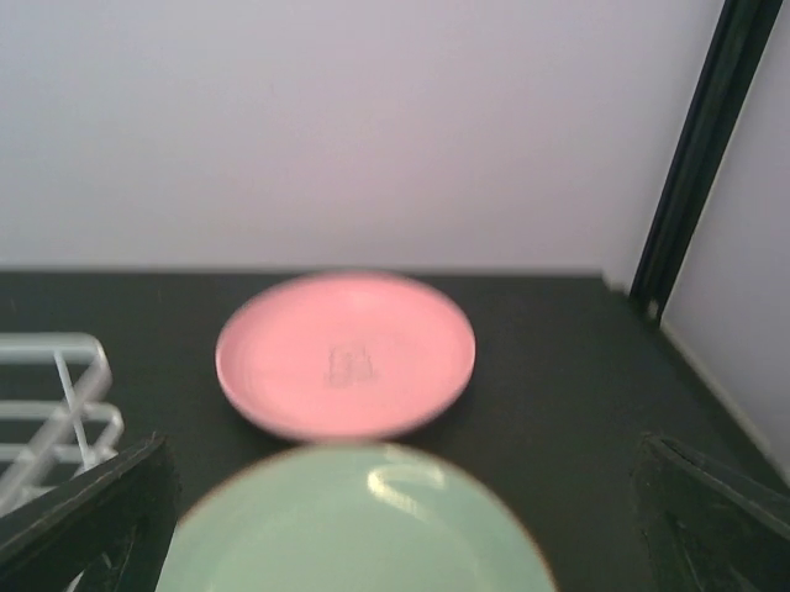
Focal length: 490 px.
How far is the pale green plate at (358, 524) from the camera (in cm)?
26.1
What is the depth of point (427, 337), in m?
0.413
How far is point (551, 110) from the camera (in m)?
0.449
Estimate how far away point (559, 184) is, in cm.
48.6
